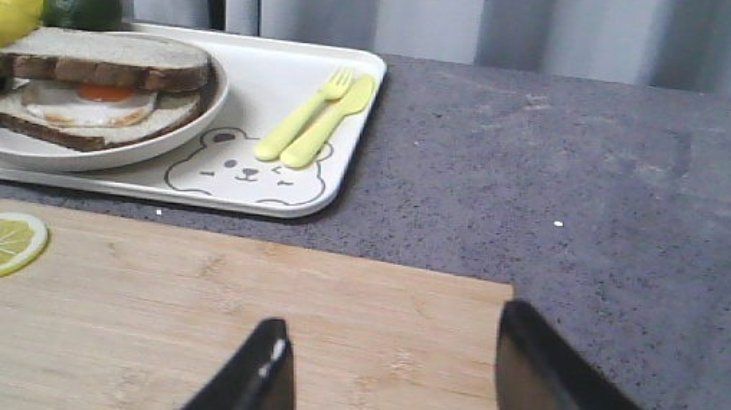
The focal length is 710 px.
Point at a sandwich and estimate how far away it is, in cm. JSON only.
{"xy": [95, 91], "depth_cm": 53.2}
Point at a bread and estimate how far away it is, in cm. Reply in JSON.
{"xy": [153, 64], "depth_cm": 52.9}
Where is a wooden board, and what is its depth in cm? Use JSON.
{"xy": [66, 357], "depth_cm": 34.7}
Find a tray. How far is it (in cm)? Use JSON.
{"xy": [213, 171], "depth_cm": 51.1}
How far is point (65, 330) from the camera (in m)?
0.361
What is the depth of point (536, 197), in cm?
51.4
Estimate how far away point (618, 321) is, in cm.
41.3
